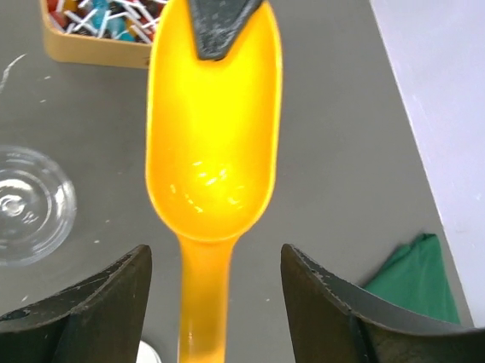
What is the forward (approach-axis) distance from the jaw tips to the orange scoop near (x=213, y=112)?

Roughly 1.6 in

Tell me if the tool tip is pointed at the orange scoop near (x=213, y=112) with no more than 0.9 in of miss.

No

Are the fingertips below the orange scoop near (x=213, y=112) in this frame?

Yes

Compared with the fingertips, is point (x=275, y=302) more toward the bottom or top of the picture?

Bottom

